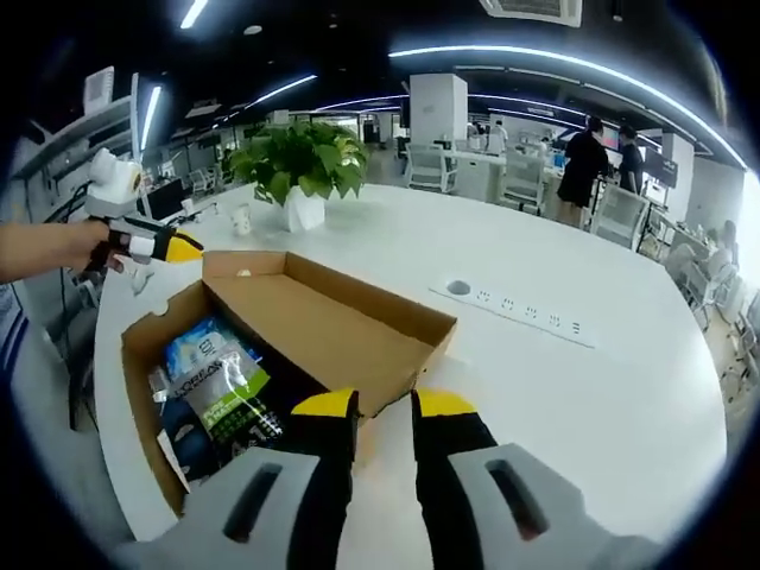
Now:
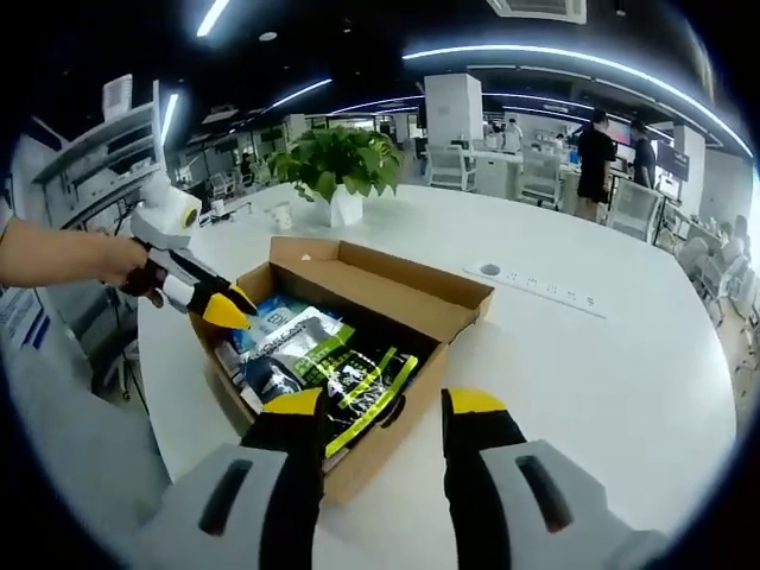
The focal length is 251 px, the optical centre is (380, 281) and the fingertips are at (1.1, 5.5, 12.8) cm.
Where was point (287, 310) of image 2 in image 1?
[219, 337]
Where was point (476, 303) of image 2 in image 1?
[435, 340]
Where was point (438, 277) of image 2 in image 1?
[393, 302]
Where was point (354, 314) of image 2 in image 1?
[273, 355]
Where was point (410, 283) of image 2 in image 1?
[361, 307]
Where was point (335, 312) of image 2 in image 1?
[256, 350]
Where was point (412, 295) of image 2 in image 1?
[362, 323]
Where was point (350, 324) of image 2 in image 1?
[266, 370]
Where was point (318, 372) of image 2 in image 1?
[228, 425]
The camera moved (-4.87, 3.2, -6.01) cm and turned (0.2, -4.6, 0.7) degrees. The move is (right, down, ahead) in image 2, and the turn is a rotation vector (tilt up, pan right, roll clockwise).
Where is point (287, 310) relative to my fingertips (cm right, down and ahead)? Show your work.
Match in image 1: (219, 337)
Lens distortion: too large to triangulate
Depth by eye ~ 34.0 cm
Right of the camera ~ -13.3 cm
Down from the camera ~ 4.2 cm
From the fingertips = (right, down, depth) - fingertips = (-13.3, 4.2, 34.0) - (1.1, 5.5, 12.8) = (-14.4, -1.3, 21.2) cm
Would the fingertips close on that exact spot? no
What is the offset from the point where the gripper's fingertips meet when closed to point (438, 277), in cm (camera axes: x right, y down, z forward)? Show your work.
Match in image 1: (393, 302)
Lens distortion: small
With the camera's turn undone = (393, 302) rotated by (-0.2, 4.6, -0.7) degrees = (414, 303)
Disparity in y = 303 - 277 = 26 px
Pixels from centre = 303 - 281 = 22 px
Depth = (focal length * move down - pixels from centre * move ahead) / disparity = (251 * 3.2 - 22 * (-6.01)) / 26 = (803.2 - (-132.22)) / 26 = 935.42 / 26 = 36.0 cm
Right of the camera ~ 8.5 cm
Down from the camera ~ -0.6 cm
From the fingertips = (right, down, depth) - fingertips = (8.5, -0.6, 36.0) - (1.1, 5.5, 12.8) = (7.4, -6.1, 23.2) cm
Would the fingertips close on that exact spot? no
